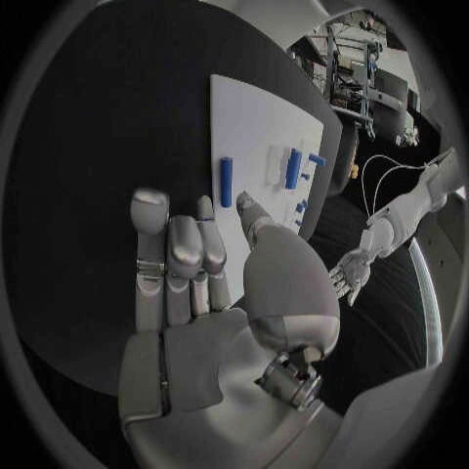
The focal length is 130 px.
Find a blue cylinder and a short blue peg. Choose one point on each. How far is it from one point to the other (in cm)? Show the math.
Blue cylinder: at (293, 169), depth: about 22.1 cm
Short blue peg: at (226, 182), depth: about 15.0 cm
Gap in the image plane: about 13.4 cm
Depth gap = 22.1 - 15.0 = 7.1 cm
Total distance = sqrt(gap in the image plane^2 + depth gap^2) = sqrt(13.4^2 + 7.1^2) = 15.2 cm
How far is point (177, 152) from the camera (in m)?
0.121
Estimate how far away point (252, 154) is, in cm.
17.8
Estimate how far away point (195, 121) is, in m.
0.117
